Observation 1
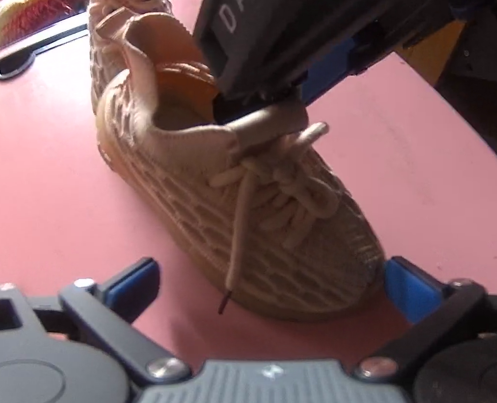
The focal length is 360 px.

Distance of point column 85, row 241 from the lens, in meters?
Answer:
0.175 m from the camera.
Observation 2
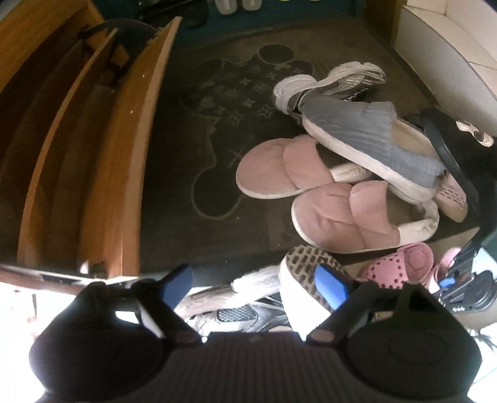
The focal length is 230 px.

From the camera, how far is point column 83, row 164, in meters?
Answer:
Its depth is about 0.398 m.
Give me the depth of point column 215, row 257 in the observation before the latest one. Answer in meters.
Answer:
The depth is 0.134 m.
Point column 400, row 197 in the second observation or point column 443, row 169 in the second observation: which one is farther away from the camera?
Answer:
Point column 400, row 197 in the second observation is further.
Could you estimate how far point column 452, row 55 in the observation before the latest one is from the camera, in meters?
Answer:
0.277 m or so.
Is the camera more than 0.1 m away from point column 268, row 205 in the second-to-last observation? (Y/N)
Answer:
Y
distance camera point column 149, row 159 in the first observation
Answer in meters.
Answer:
Somewhere near 0.121 m.
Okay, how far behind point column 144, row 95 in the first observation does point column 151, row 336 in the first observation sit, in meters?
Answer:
Point column 151, row 336 in the first observation is 0.031 m farther back.
